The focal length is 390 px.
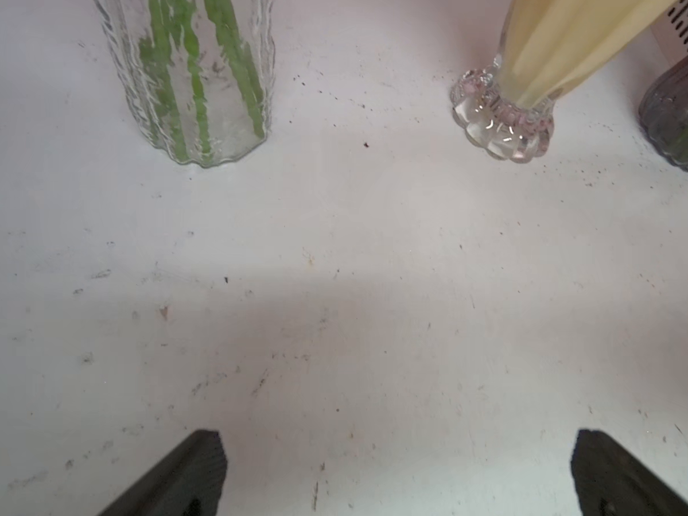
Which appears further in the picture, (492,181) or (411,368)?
(492,181)

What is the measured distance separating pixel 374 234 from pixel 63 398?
0.540 ft

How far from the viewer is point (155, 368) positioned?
19.4cm

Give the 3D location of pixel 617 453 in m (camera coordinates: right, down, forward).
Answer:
(0.059, 0.039, 0.077)

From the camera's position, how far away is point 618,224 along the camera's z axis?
0.935 feet

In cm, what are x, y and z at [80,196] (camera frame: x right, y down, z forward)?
(-13.6, -3.1, 22.1)

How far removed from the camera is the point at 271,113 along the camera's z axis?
26.5 cm

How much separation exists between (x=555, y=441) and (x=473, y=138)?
203mm

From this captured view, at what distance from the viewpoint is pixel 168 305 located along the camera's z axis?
0.21 meters

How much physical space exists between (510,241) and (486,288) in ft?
0.14

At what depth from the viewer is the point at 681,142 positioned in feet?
1.03

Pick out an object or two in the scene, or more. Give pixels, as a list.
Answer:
- clear vase [193,93]

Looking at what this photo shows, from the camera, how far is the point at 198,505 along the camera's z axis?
94 millimetres

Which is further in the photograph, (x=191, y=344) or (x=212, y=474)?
(x=191, y=344)

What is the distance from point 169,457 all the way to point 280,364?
114 millimetres

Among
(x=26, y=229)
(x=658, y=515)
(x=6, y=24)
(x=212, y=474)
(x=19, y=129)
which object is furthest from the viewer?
(x=6, y=24)

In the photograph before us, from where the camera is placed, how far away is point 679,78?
0.31 meters

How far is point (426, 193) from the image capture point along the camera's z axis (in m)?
0.26
